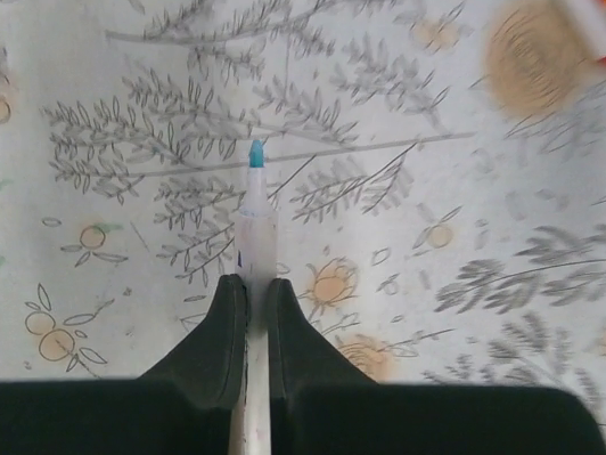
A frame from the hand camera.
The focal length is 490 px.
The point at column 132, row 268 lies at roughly 0.173 metres from the camera.
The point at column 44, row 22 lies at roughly 0.152 metres from the camera.
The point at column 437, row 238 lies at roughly 0.199 metres from the camera.
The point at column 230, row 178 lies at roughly 0.176 metres from the camera.
